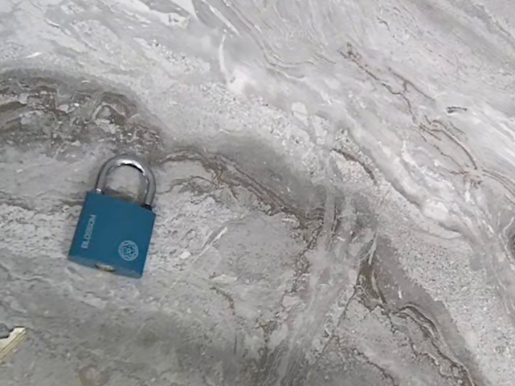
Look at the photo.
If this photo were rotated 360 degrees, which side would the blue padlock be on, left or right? left
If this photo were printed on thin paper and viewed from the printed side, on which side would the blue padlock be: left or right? left
